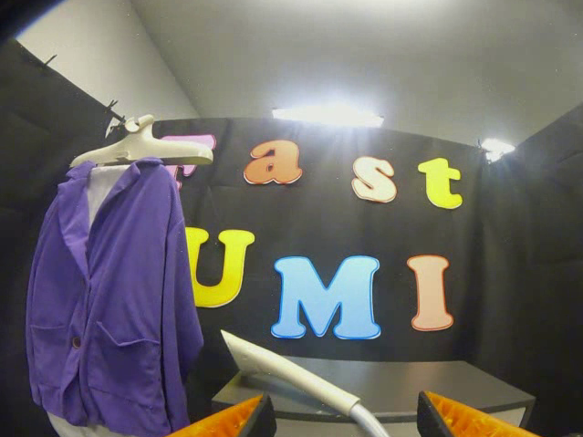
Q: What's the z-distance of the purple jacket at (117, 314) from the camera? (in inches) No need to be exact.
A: Roughly 16 inches from the viewpoint.
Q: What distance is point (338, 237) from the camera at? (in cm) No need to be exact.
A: It's 101 centimetres away.
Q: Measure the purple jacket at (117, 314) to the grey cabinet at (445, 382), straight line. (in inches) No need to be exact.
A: ~24 inches
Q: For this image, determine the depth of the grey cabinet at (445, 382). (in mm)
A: Approximately 413 millimetres.
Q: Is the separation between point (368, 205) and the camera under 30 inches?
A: No.
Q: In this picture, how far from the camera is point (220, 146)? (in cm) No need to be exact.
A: Looks like 122 centimetres.
